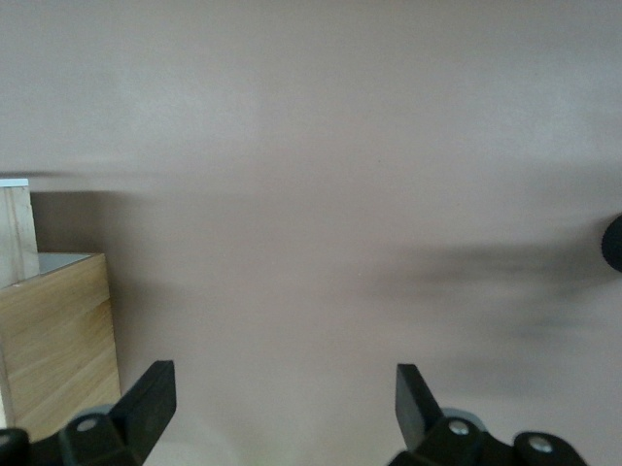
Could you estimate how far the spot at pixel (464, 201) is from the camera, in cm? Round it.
54 cm.

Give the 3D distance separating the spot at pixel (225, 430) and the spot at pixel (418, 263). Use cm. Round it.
44 cm.

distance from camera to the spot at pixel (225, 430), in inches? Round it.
26 in.

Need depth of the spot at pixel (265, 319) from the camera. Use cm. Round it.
60 cm.

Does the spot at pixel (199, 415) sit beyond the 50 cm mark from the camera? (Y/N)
Y.

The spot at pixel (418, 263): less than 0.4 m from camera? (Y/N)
N.

